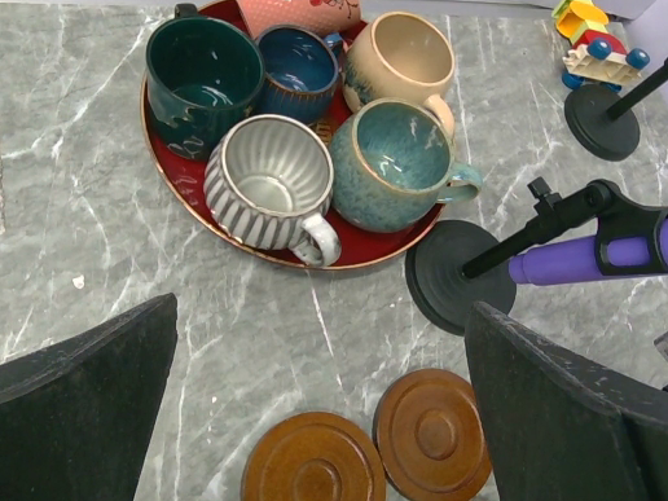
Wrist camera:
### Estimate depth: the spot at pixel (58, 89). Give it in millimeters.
434 mm

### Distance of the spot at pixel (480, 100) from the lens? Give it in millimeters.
596 mm

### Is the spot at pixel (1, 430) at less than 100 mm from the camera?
Yep

